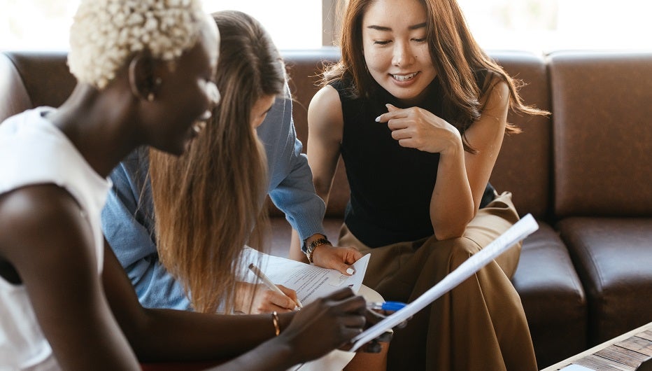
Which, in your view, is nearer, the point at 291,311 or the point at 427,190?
the point at 291,311

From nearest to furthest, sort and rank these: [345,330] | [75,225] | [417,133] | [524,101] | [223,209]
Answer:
[75,225], [345,330], [223,209], [417,133], [524,101]

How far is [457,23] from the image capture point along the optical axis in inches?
76.7

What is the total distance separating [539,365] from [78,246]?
1598 mm

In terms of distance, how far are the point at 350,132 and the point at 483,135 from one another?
1.20 ft

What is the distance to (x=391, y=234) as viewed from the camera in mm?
2012

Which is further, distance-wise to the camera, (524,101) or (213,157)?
(524,101)

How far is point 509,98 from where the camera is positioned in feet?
6.70

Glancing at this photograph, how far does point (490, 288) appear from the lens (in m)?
1.75

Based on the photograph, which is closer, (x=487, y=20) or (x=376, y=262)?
(x=376, y=262)

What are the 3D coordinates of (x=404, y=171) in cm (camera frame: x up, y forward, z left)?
(4, 204, -22)

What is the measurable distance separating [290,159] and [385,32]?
0.41 m

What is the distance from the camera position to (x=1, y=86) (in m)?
2.17

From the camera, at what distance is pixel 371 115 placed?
204 cm

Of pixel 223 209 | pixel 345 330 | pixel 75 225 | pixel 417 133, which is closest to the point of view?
pixel 75 225

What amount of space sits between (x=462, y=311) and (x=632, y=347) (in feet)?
1.27

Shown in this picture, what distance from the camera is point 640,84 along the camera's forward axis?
2498 millimetres

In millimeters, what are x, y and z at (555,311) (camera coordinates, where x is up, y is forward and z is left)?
(-344, 2008, -630)

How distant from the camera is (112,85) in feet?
2.89

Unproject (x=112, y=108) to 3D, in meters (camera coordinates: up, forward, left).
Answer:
(0.09, 0.89, 0.26)

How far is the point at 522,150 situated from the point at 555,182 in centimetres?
16

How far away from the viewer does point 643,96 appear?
2490 millimetres

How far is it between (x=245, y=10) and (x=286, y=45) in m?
0.22
